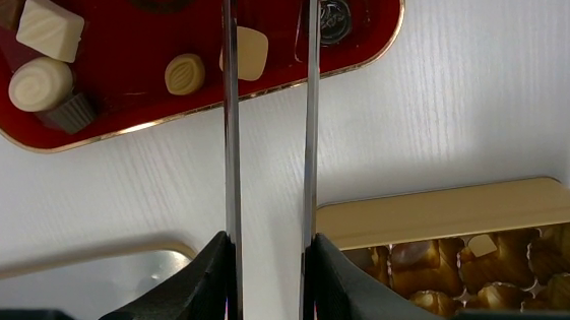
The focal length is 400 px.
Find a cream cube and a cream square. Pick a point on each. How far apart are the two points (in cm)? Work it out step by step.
Cream cube: pixel (51, 29), depth: about 21.0 cm
Cream square: pixel (252, 41), depth: about 21.8 cm
Gap in the image plane: about 10.7 cm
Depth gap = 21.8 - 21.0 = 0.8 cm
Distance = sqrt(gap in the image plane^2 + depth gap^2) = sqrt(10.7^2 + 0.8^2) = 10.7 cm
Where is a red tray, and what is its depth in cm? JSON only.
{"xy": [134, 30], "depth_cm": 22.6}
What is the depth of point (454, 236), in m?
0.22
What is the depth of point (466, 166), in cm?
26.2
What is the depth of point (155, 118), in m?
0.23
